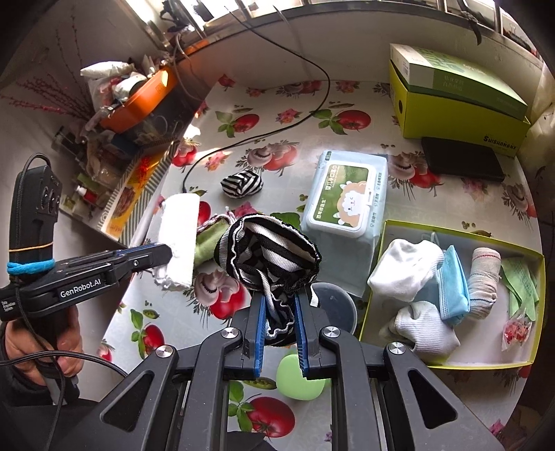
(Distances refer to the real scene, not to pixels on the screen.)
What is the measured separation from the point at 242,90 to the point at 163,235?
0.495 meters

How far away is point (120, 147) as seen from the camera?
0.532 meters

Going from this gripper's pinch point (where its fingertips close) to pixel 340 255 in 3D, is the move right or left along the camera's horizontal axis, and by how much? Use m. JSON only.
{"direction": "right", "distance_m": 0.065}

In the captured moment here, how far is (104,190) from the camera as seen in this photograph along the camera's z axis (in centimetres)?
57.4

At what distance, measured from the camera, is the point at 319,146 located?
346 mm

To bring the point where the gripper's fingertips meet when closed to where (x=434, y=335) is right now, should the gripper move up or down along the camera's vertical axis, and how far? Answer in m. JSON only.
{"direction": "down", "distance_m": 0.058}

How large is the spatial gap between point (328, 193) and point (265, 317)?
16.7 cm

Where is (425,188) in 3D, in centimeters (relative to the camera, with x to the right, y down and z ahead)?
(21.7, -6.9, 25.1)

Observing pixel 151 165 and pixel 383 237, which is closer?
pixel 383 237

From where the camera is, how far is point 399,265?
7.22 inches

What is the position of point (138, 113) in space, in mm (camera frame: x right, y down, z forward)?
(-376, -330, 417)

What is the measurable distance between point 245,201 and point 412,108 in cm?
31.7

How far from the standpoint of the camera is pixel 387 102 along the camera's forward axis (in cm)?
34.0

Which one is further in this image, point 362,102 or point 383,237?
point 362,102

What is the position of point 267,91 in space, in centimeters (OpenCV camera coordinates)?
(-2.5, -39.1, 48.1)

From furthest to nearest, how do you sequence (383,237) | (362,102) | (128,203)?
(128,203), (362,102), (383,237)

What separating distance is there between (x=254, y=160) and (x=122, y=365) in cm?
50.7

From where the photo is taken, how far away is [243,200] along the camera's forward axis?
0.353 meters

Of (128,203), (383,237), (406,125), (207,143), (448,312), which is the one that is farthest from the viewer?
(128,203)

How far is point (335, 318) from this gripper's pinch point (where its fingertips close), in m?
0.087

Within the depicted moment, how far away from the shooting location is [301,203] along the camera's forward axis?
31.3 cm

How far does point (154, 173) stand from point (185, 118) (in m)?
0.246

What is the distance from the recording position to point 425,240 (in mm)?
198

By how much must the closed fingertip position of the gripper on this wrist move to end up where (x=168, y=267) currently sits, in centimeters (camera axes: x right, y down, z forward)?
(-10.3, -0.7, 5.1)

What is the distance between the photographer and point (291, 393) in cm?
16.3

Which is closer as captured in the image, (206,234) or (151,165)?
(206,234)

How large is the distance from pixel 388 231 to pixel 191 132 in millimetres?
467
